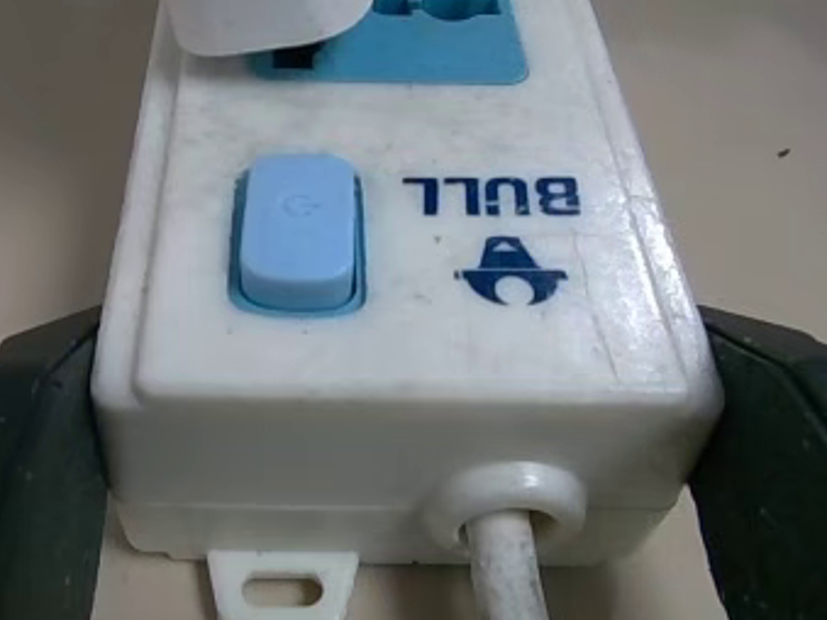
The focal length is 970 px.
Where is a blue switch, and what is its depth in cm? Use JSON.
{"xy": [296, 230], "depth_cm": 9.1}
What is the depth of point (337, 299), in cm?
8.8
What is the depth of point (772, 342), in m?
0.084
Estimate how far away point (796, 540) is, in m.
0.074
